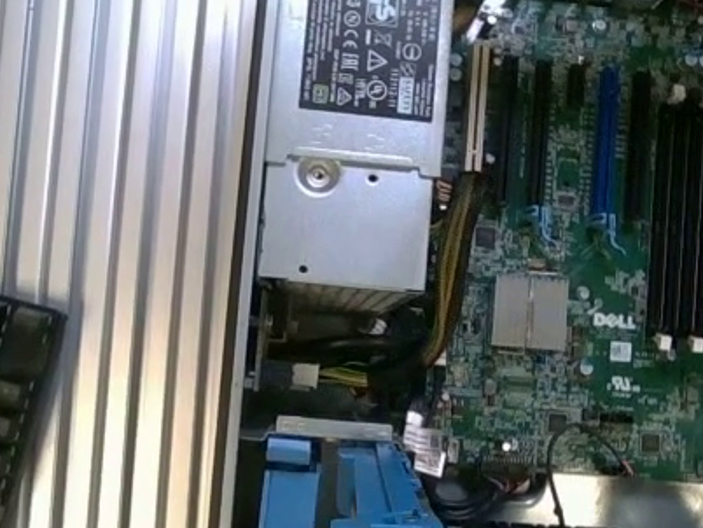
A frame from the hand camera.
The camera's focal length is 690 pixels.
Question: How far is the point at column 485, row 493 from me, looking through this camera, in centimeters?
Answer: Roughly 38.1 cm.

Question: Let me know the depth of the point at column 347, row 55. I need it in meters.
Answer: Approximately 0.262 m.

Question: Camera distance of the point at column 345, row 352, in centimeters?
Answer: It's roughly 32.4 cm from the lens.

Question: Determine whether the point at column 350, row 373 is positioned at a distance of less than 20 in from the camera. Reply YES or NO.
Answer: YES

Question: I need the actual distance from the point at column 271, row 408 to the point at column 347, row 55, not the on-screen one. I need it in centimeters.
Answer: They're about 14.3 cm apart.

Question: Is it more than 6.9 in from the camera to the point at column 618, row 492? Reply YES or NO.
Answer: YES

